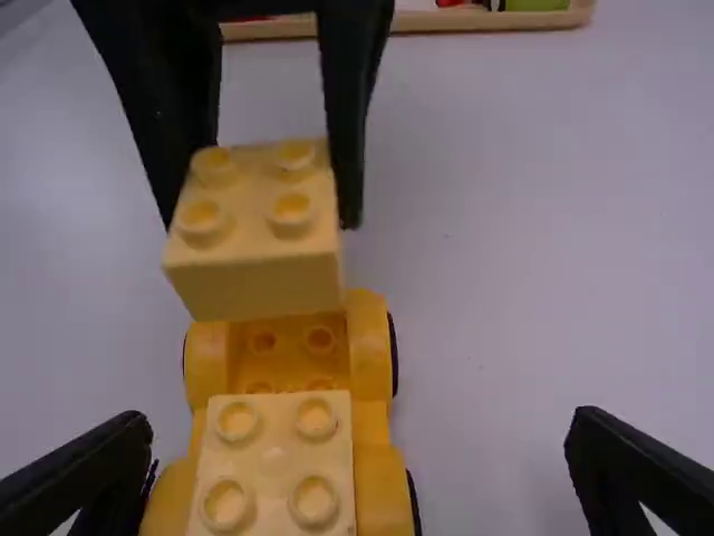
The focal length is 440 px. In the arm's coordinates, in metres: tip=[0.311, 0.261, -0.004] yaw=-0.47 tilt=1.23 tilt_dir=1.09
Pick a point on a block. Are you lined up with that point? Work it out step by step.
Block: at (276, 466)
Spot straight below the gripper: (361, 433)
Error right in the picture ≈ -0.017 m
Error up in the picture ≈ -0.008 m
Picture right, in the arm's axes = (cos(yaw), sin(yaw)) = (cos(-0.47), sin(-0.47)) = (0.892, -0.453)
Picture up, in the arm's axes = (-sin(yaw), cos(yaw)) = (0.453, 0.892)
Move = error right × picture right + error up × picture up = -0.017 × (0.892, -0.453) + (-0.008) × (0.453, 0.892) = (-0.019, 0.001) m
Goal = tip + move = (0.311, 0.261) + (-0.019, 0.001) = (0.292, 0.262) m
Length of the move = √((-0.019)² + 0.001²) = 0.019 m
Lined up (within 0.02 m)? 0.019 < 0.02, so yes
